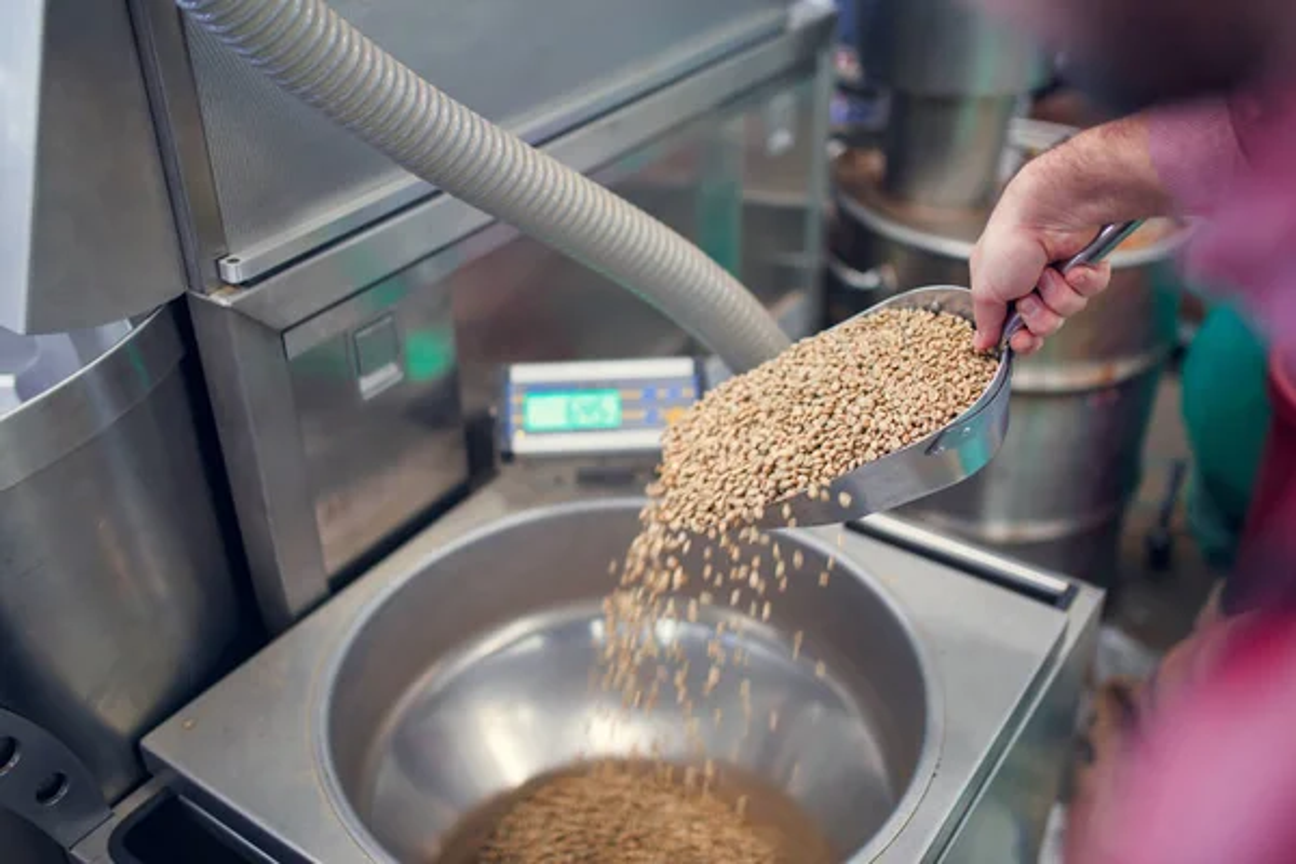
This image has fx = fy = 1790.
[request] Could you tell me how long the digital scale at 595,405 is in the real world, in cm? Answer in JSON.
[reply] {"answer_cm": 20}
